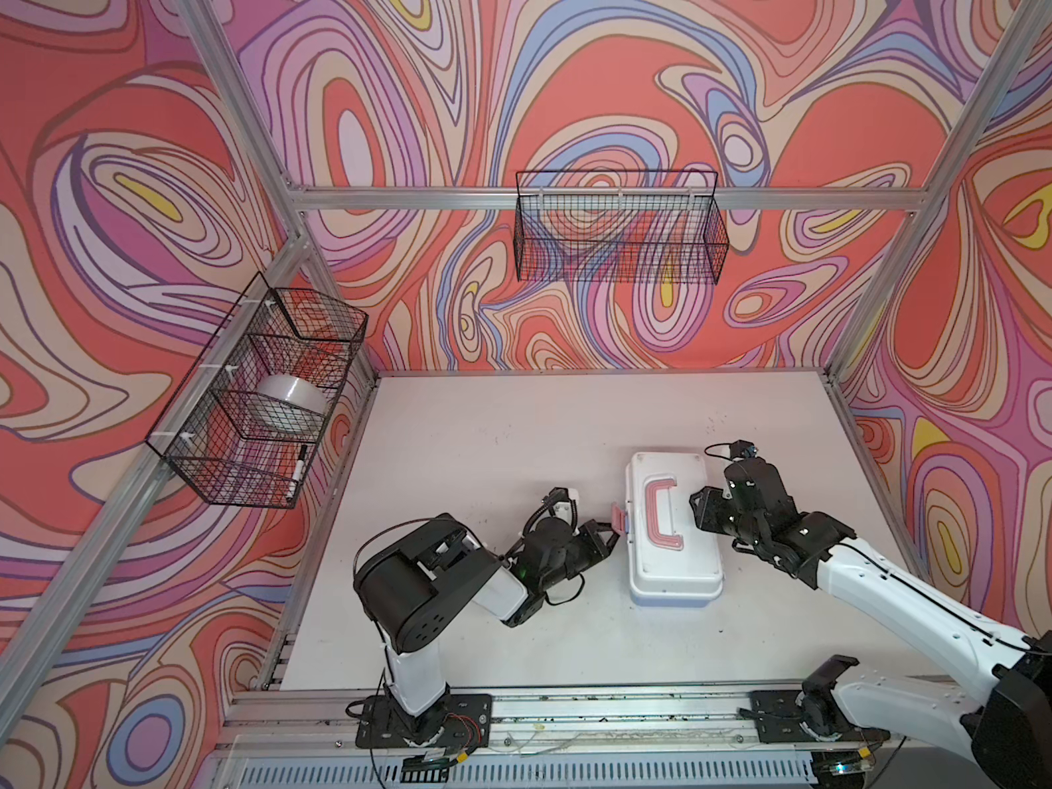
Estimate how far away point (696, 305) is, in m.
1.15
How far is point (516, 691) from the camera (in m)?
0.79
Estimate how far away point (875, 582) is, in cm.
51.3
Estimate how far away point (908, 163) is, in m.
0.90
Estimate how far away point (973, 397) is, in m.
0.83
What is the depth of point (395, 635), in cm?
47.5
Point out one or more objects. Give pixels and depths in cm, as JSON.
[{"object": "white blue plastic tool box", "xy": [674, 561], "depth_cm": 79.0}, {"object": "aluminium mounting rail", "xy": [689, 721], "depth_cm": 75.8}, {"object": "grey duct tape roll", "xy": [302, 393], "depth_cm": 75.1}]
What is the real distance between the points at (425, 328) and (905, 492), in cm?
113.3
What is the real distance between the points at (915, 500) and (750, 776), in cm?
62.5
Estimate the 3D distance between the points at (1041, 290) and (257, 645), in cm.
135.7
